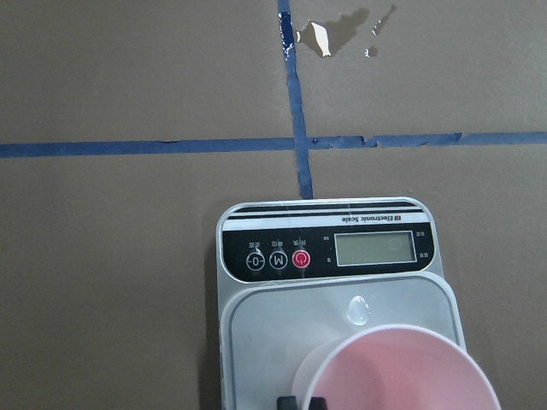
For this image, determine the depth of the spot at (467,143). 31.2 cm
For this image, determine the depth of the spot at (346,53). 31.8 cm
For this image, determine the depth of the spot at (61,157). 26.8 cm
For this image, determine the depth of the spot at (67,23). 29.3 cm
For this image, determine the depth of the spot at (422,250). 26.5 cm
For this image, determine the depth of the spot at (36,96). 27.6 cm
